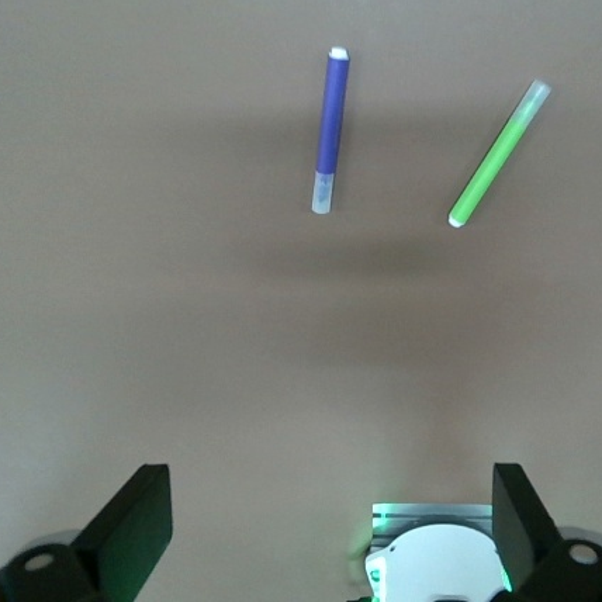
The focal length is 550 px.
range to the blue-purple pen at (339, 61) from gripper tips	331mm.
fingertips → the green pen at (533, 99)	352mm.
